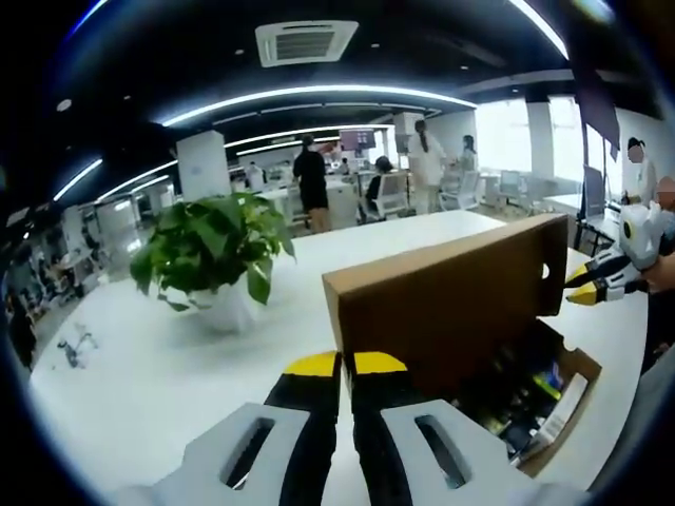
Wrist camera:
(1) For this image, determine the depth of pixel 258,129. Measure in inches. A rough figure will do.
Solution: Around 202 in.
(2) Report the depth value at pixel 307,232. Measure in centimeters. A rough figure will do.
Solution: Looks like 311 cm.
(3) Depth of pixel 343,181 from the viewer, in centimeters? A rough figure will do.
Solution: I'd say 346 cm.
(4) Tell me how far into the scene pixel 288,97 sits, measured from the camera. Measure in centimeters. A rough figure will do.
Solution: Roughly 382 cm.
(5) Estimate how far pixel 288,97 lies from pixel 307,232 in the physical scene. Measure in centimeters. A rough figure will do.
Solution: Looks like 316 cm.
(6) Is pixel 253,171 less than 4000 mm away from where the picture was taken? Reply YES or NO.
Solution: NO
